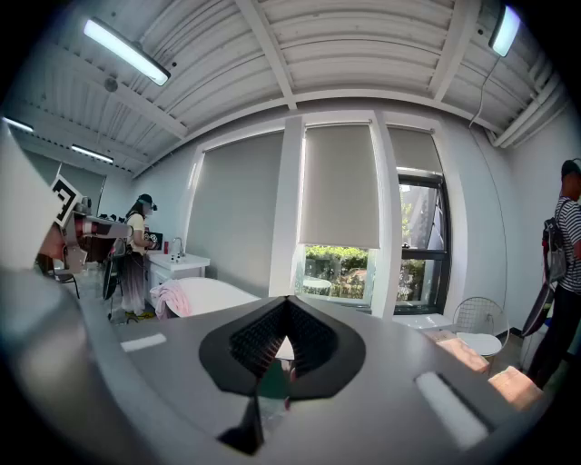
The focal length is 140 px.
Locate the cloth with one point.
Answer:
(168, 297)

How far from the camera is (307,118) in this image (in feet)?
4.442

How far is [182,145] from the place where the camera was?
6.792ft

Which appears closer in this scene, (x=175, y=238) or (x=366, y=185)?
(x=366, y=185)

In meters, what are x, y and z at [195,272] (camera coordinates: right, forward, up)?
(-1.066, 1.327, -0.464)

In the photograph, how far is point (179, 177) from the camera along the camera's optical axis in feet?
6.309

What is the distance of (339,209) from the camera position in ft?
4.156

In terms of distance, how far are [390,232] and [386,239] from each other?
0.089m

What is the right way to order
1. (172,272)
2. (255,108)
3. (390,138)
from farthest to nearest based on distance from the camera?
(255,108) > (390,138) > (172,272)

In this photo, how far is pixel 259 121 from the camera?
1486 millimetres

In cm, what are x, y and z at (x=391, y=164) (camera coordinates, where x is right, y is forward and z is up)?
(90.5, 99.0, 59.1)

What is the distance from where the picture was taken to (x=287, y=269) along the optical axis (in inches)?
47.13

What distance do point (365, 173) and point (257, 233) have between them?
4.299ft

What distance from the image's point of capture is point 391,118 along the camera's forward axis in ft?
3.572

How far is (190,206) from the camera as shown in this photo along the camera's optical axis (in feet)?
6.141

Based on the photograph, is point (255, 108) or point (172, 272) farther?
point (255, 108)

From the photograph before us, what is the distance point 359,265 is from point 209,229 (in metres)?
1.905

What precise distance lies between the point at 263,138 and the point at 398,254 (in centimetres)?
203.4
